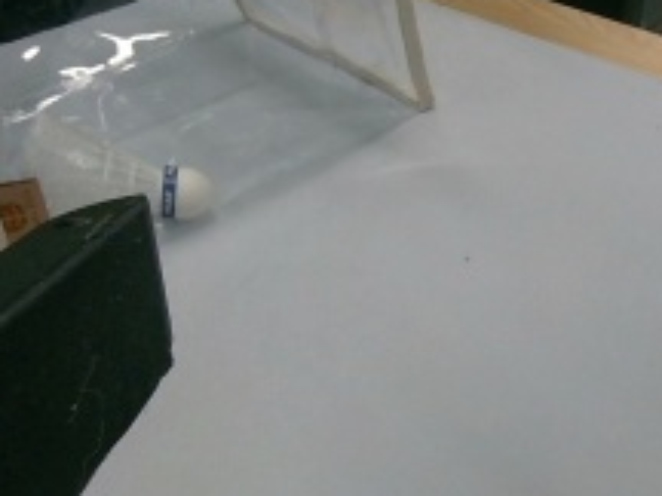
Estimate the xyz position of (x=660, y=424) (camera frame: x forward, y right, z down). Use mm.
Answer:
(223, 117, 63)

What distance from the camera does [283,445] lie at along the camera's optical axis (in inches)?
9.63

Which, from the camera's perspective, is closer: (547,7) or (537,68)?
(537,68)

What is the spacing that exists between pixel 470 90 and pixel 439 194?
108mm

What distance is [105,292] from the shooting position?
0.080m

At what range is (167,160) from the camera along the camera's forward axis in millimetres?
396

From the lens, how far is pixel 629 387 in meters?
0.235

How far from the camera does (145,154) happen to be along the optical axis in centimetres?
40.4

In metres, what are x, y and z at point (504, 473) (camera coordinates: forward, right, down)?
(0.221, 0.059, 0.076)

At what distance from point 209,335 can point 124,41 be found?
1.054ft

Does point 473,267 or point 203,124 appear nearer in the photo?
point 473,267

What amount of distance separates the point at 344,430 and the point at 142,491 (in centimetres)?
7.0

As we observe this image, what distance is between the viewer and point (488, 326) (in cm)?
26.9

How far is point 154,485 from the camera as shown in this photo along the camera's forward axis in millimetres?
243

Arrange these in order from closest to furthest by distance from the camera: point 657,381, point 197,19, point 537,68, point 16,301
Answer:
point 16,301
point 657,381
point 537,68
point 197,19

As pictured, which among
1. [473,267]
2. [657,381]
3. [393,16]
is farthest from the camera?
[393,16]

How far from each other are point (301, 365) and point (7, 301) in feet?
0.683

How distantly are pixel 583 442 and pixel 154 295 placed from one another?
18.5 cm

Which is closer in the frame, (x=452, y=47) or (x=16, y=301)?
(x=16, y=301)

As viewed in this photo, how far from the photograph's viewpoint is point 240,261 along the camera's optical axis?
1.055 ft

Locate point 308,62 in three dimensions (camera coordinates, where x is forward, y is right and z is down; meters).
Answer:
(0.466, -0.014, -0.128)

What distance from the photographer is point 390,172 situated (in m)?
0.359
